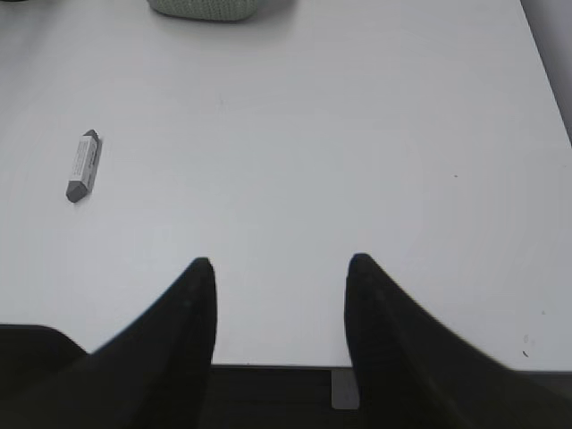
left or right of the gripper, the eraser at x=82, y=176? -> left
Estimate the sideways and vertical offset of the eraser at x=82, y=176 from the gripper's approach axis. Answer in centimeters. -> 16 centimetres left, 6 centimetres down
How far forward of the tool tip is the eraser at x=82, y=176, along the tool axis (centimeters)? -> 24 centimetres
